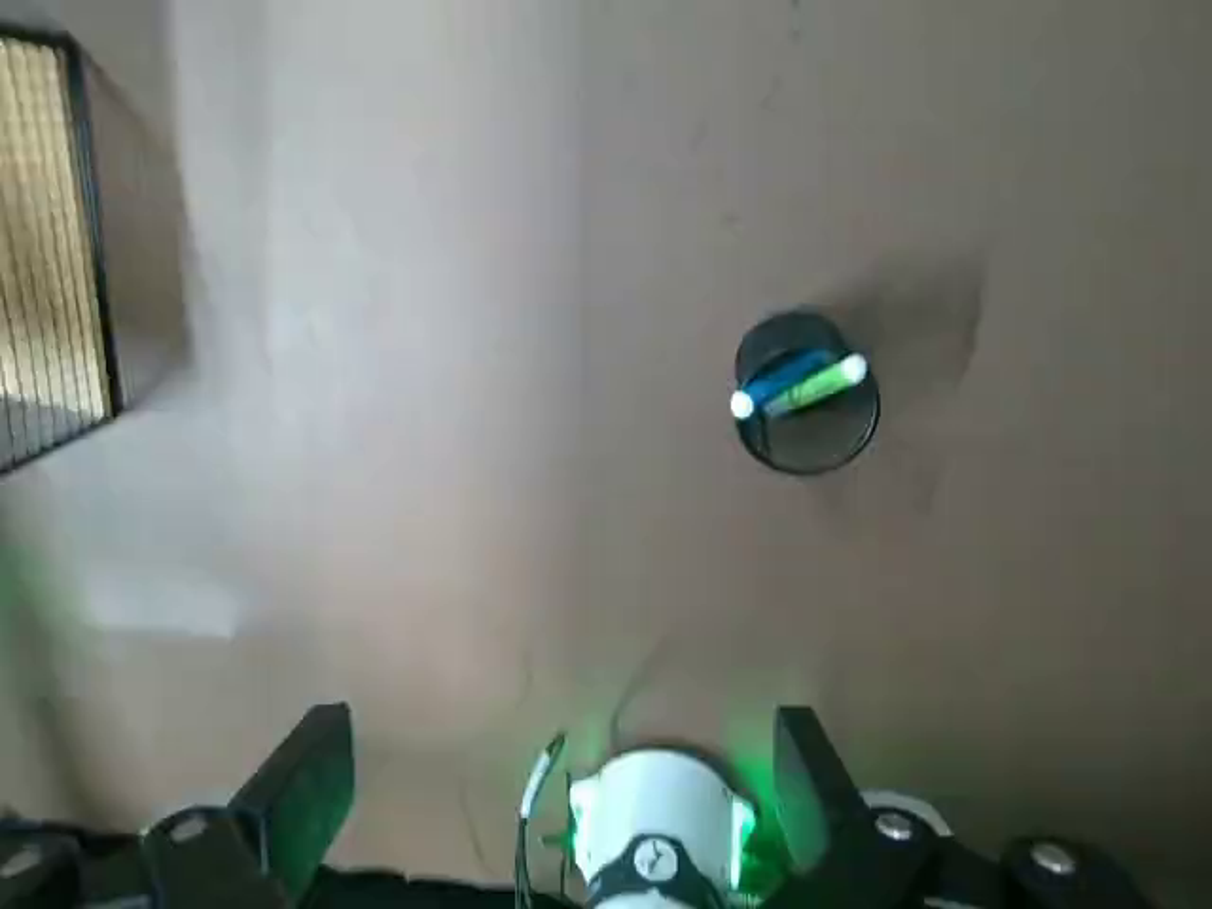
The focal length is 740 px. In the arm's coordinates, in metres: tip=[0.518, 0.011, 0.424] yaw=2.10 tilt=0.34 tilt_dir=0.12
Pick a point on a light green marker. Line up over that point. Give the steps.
Light green marker: at (839, 377)
Where the gripper would land: (677, 297)
Gap right in the image ≈ 0.105 m
Gap up in the image ≈ -0.025 m
Image right, in the arm's axes = (cos(yaw), sin(yaw)) = (cos(2.10), sin(2.10)) = (-0.505, 0.863)
Image up, in the arm's axes = (-sin(yaw), cos(yaw)) = (-0.863, -0.505)
Move = gap right × image right + gap up × image up = 0.105 × (-0.505, 0.863) + (-0.025) × (-0.863, -0.505) = (-0.031, 0.103) m
New position = tip + move = (0.518, 0.011) + (-0.031, 0.103) = (0.487, 0.114) m
Length of the move = √((-0.031)² + 0.103²) = 0.108 m
Lined up before moving (within 0.02 m)? 0.108 ≥ 0.02, so no
